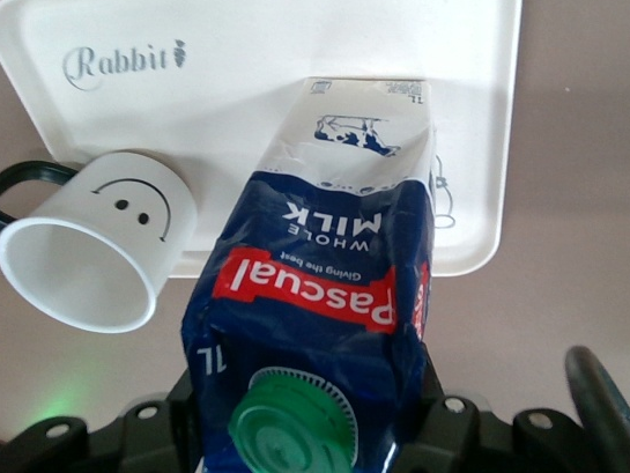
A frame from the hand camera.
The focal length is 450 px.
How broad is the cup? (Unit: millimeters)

83 mm

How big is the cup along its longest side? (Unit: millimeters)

118 mm

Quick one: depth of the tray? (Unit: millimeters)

263 mm

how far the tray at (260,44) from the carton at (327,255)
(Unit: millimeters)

170 mm

